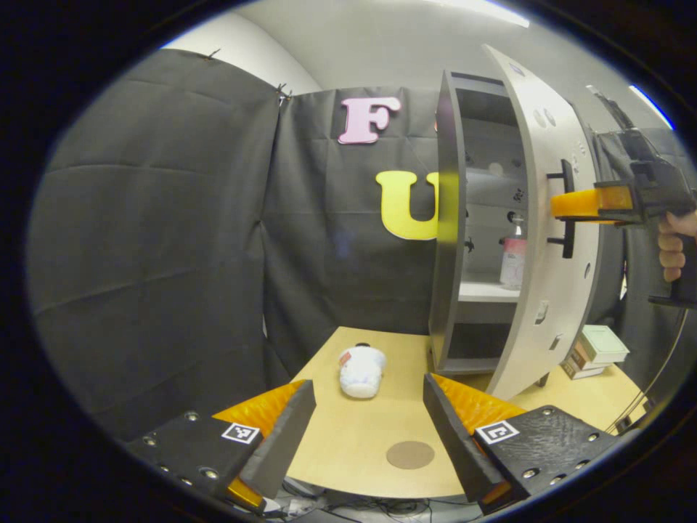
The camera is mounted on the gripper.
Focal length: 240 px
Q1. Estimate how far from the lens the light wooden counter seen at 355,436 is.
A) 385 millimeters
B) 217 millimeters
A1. A

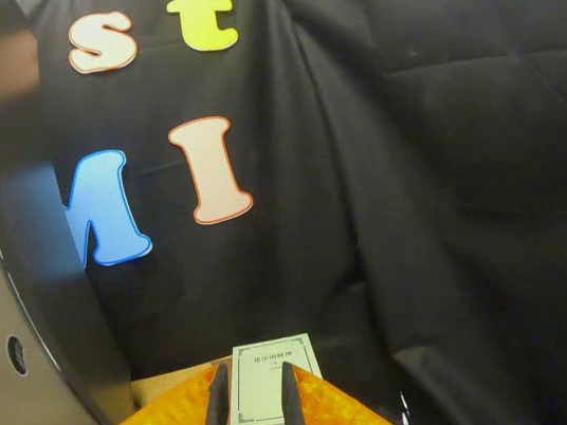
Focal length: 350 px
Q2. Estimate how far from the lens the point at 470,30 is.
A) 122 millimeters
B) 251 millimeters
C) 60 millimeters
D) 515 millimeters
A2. D

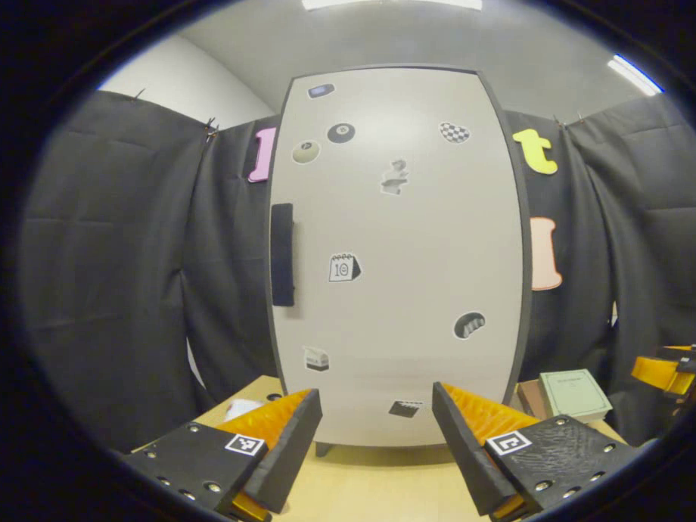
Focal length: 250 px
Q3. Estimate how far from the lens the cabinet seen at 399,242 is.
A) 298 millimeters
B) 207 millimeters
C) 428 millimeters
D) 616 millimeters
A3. A

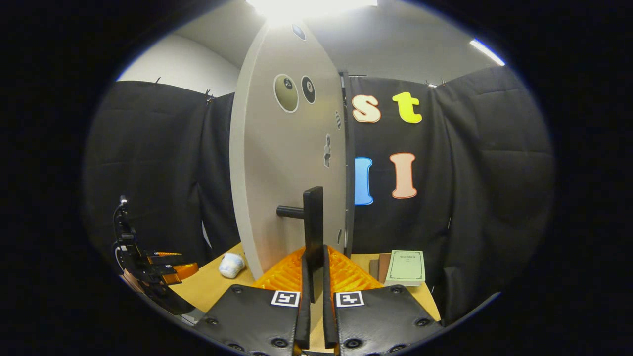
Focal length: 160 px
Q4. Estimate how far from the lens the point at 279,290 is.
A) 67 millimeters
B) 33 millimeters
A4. A

